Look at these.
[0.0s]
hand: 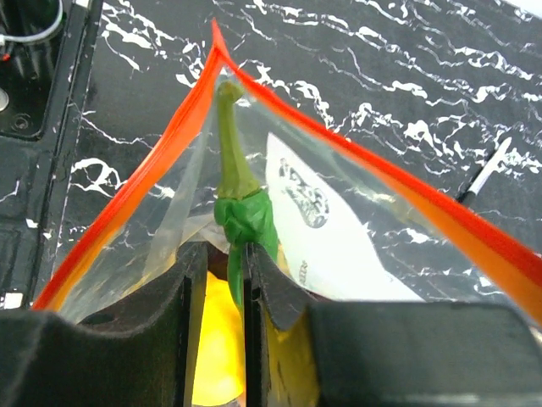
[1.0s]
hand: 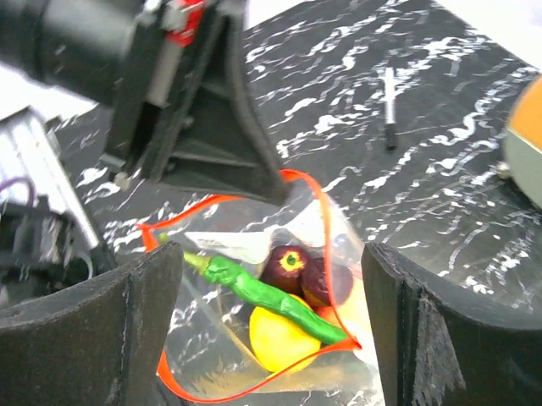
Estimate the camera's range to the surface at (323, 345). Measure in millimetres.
341 mm, roughly.
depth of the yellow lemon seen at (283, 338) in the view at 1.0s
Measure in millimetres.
Its depth is about 332 mm.
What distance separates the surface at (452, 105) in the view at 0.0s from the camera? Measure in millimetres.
It's 475 mm away.
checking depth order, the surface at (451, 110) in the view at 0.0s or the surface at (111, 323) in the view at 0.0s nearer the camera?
The surface at (111, 323) in the view at 0.0s sits closer.
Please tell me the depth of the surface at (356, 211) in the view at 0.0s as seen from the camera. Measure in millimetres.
Roughly 377 mm.
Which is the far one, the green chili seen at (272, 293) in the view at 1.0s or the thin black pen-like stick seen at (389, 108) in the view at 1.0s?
The thin black pen-like stick is farther.
